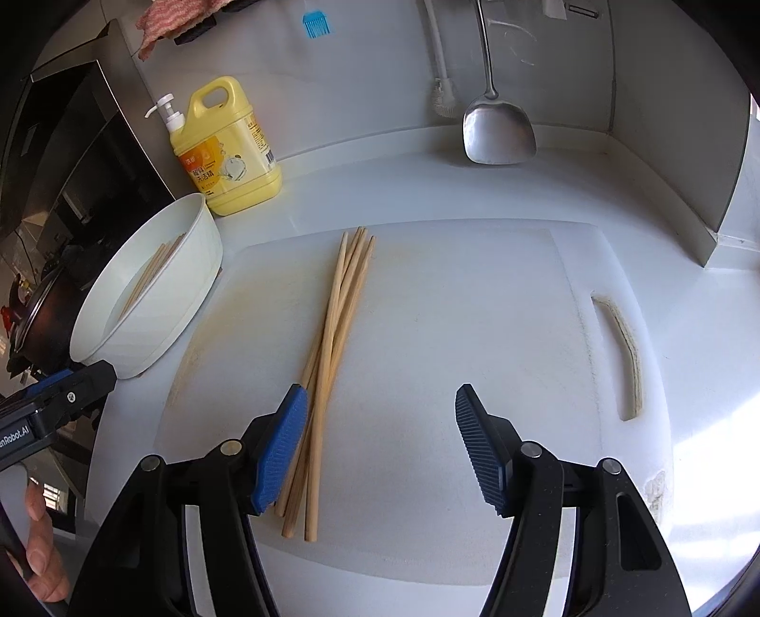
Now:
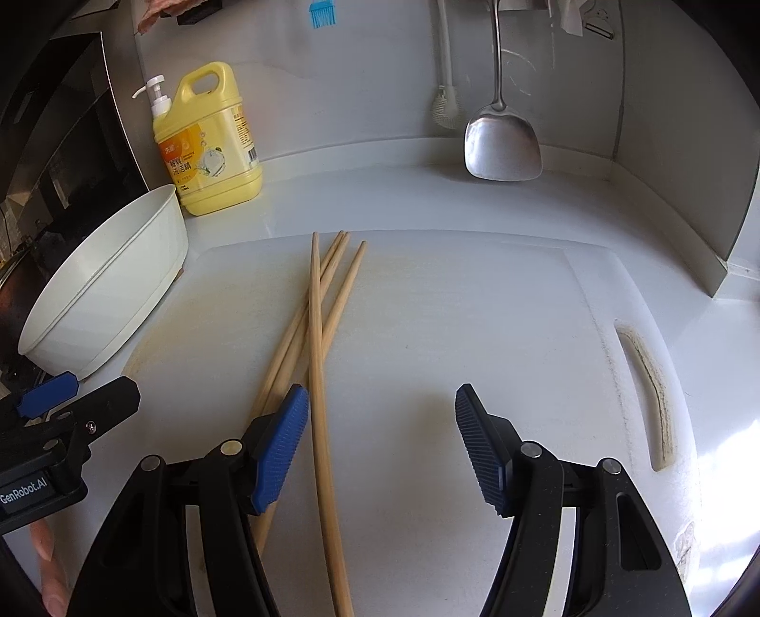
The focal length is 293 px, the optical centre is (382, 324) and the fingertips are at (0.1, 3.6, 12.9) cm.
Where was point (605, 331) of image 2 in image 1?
[581, 301]
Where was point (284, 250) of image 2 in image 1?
[312, 245]
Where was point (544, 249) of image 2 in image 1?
[533, 230]
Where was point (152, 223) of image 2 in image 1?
[193, 231]
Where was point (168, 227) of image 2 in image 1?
[205, 232]
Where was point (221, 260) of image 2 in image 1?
[258, 256]
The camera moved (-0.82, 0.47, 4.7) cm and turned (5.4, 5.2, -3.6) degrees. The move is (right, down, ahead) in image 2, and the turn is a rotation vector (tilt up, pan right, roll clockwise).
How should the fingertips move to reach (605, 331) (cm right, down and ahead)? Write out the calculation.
Match in image 1: (581, 301)
Lens distortion: too large to triangulate
Depth by eye: about 13.8 cm
Right of the camera: about 13.4 cm
Down from the camera: about 0.5 cm
Offset = (right, down, depth) - fingertips = (13.4, 0.5, 13.8) - (0.1, 3.6, 12.9) = (13.3, -3.1, 0.9) cm
Between the fingers? no
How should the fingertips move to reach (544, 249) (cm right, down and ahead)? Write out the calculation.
Match in image 1: (533, 230)
Lens distortion: large, but it has little effect on this depth
With the camera's turn undone = (533, 230) rotated by (-5.4, -5.2, 3.6) degrees = (502, 271)
Parallax in x = 502 - 544 = -42 px
Pixels from centre = 502 - 382 = 120 px
Depth = (focal length * move right - pixels from centre * move ahead) / parallax = (293 * (-0.82) - 120 * 4.7) / (-42) = (-240.26 - 564) / (-42) = -804.26 / (-42) = 19.1 cm
Right of the camera: about 12.2 cm
Down from the camera: about -5.6 cm
Offset = (right, down, depth) - fingertips = (12.2, -5.6, 19.1) - (0.1, 3.6, 12.9) = (12.1, -9.2, 6.2) cm
Between the fingers? no
